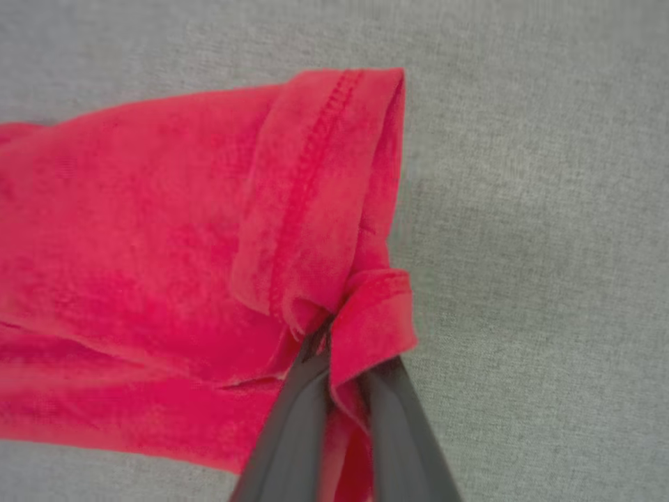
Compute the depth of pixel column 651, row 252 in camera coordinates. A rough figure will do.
147 millimetres.
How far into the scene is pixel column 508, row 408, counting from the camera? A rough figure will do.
149 millimetres.
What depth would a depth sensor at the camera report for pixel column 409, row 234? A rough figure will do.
147 millimetres.
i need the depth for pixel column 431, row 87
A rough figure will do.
146 millimetres.
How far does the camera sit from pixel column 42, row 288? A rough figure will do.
144 millimetres.
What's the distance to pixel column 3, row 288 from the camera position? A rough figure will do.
146 millimetres.
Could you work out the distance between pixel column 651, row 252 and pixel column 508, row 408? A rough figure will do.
96 millimetres.
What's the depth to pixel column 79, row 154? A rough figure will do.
136 millimetres.
